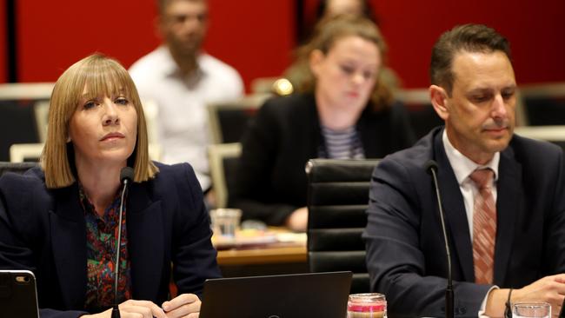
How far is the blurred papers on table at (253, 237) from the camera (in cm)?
865.6
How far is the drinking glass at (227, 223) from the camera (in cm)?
893.7
